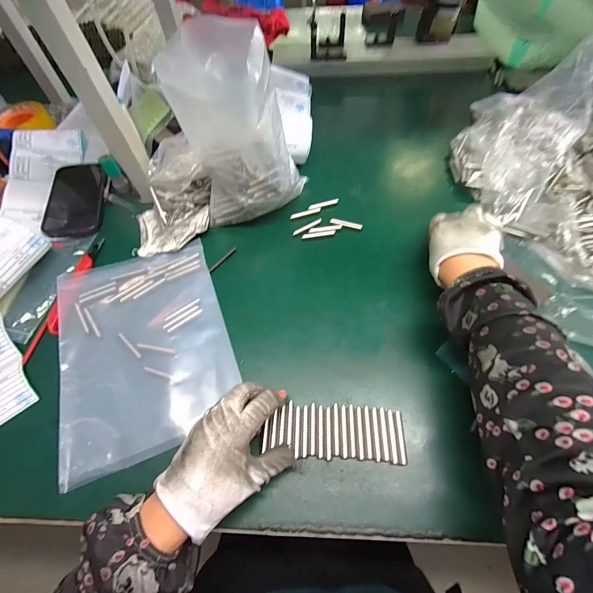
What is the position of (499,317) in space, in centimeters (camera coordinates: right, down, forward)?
(17.3, 1.8, 25.8)

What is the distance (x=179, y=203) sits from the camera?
46.6 centimetres

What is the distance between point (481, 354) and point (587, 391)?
0.231ft

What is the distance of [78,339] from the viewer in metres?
0.378

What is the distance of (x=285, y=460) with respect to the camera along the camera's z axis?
278 millimetres

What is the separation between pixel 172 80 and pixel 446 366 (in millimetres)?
420

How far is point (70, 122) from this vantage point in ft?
2.142

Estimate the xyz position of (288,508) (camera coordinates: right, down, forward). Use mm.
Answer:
(-7, 194, 277)

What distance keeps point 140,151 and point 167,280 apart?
0.200 meters

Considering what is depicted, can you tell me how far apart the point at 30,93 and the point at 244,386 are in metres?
1.239

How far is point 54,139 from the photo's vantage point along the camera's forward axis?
588 mm

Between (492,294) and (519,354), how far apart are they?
0.066 meters

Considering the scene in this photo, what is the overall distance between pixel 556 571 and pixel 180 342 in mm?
358

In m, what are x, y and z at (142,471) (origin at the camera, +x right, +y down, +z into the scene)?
(-0.165, 0.188, 0.327)

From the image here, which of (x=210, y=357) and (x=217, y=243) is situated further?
(x=217, y=243)

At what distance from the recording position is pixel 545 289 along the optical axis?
0.378m

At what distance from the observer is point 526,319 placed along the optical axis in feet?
0.814

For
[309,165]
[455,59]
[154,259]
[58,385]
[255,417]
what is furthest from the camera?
[455,59]

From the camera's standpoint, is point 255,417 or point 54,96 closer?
point 255,417

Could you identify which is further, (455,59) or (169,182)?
(455,59)

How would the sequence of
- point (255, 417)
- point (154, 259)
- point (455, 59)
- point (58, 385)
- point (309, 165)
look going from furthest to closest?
1. point (455, 59)
2. point (309, 165)
3. point (154, 259)
4. point (58, 385)
5. point (255, 417)

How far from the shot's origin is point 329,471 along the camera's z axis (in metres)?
0.292

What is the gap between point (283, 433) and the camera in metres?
0.307
